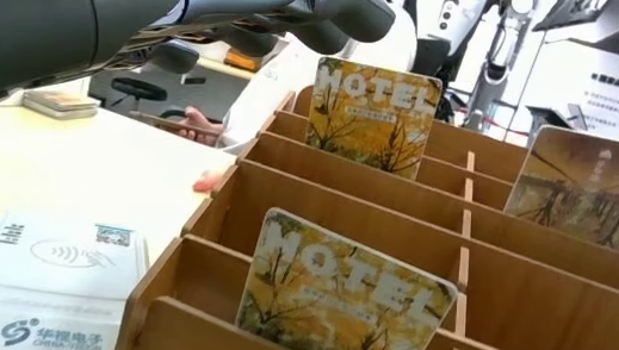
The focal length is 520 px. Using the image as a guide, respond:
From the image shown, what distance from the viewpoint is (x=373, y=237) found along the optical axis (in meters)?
0.20

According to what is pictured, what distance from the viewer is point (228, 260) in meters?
0.17

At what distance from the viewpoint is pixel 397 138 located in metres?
0.22

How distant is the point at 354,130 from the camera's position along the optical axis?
218mm

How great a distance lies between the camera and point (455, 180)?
0.23 metres

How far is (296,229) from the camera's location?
13.2 centimetres

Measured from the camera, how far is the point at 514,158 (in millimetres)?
254

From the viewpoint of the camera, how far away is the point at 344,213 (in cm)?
20.1

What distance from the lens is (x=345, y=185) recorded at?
217mm
